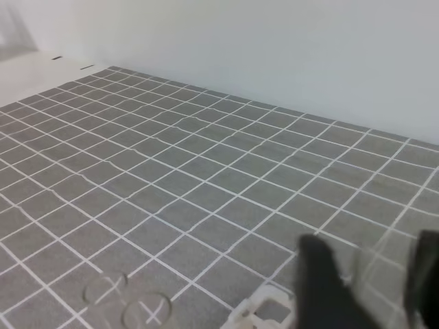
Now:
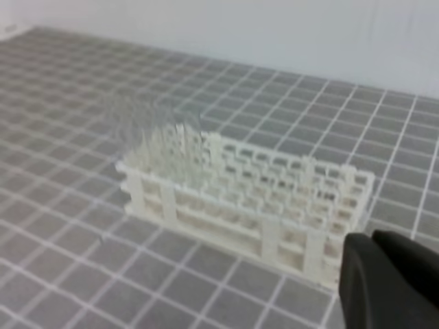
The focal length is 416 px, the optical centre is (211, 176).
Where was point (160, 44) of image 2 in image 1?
[250, 99]
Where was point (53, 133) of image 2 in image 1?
[67, 237]
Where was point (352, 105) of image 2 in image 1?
out of view
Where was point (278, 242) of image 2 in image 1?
out of view
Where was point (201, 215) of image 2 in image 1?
out of view
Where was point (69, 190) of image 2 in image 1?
out of view
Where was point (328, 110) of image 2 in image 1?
out of view
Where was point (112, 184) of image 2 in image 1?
out of view
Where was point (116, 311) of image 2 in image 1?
out of view
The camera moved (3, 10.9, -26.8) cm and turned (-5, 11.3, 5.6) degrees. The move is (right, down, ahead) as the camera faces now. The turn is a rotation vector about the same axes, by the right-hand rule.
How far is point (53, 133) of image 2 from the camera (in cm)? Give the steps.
In image 1: (67, 237)
Lens distortion: small
Without the rotation = (67, 237) rotated by (5, -11.3, -5.6) degrees = (-25, 223)
Parallax in y = 223 − 133 = 90 px
Pixels from centre = 223 − 176 = 47 px
Depth = (focal length × move down − pixels from centre × move ahead) / parallax = (416 × 10.9 − 47 × (-26.8)) / 90 = (4534.4 − (-1259.6)) / 90 = 5794 / 90 = 64.4 cm
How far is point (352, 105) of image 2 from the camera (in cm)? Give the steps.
In image 1: out of view, so can't triangulate
Depth by eye ≈ 66.9 cm
